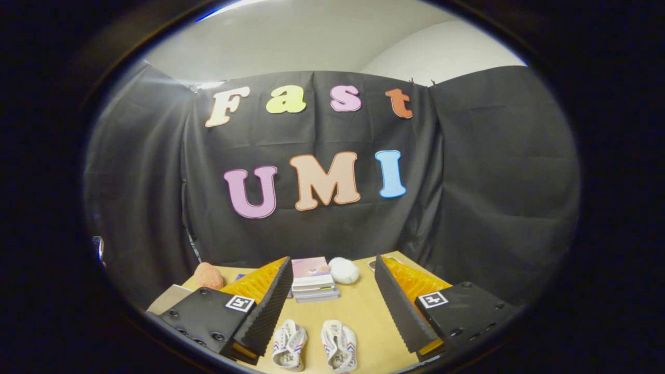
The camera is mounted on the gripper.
Comparing how far the spot at pixel <247, 137> and the spot at pixel <400, 122> are from the camera, the nearer is the spot at pixel <247, 137>.
Comparing how far the spot at pixel <344, 279> and the spot at pixel <324, 206> are from the camera, the nearer is the spot at pixel <344, 279>.
The camera depth at the spot at pixel <415, 147> is 101 cm.
The range from the camera to the spot at pixel <344, 223> is 95 cm.
The depth of the spot at pixel <433, 241> is 100 cm.
